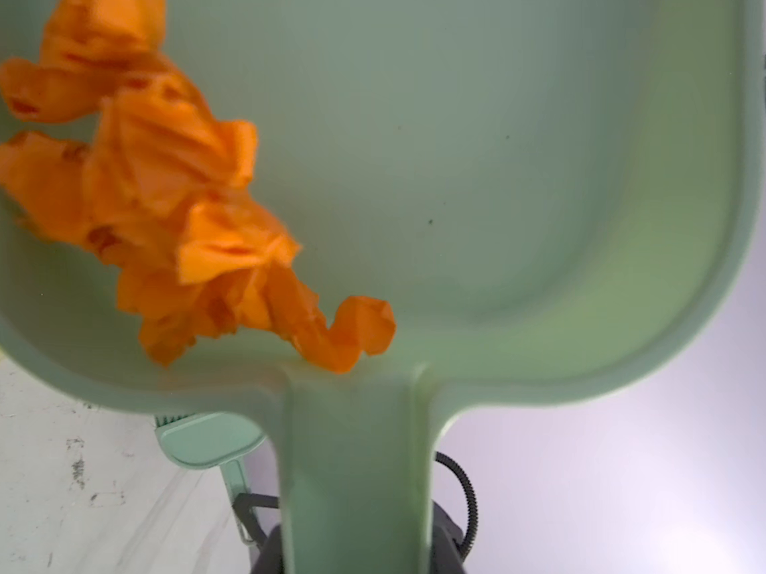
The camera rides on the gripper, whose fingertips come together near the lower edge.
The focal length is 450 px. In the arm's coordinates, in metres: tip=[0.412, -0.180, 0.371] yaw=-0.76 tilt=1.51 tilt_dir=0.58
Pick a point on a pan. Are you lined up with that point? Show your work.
Pan: at (494, 142)
Going straight down, the gripper lands: left of the picture
Offset right in the picture ≈ -0.050 m, after correcting for the viewing angle (in raw pixels, the point is right of the landing spot)
Offset up in the picture ≈ 0.056 m
Picture right, in the arm's axes = (cos(yaw), sin(yaw)) = (cos(-0.76), sin(-0.76)) = (0.725, -0.689)
Picture up, in the arm's axes = (-sin(yaw), cos(yaw)) = (0.689, 0.725)
Move = offset right × picture right + offset up × picture up = -0.050 × (0.725, -0.689) + 0.056 × (0.689, 0.725) = (0.002, 0.075) m
New position = tip + move = (0.412, -0.180) + (0.002, 0.075) = (0.414, -0.105) m
Length of the move = √(0.002² + 0.075²) = 0.075 m
Lined up (within 0.02 m)? 0.075 ≥ 0.02, so no
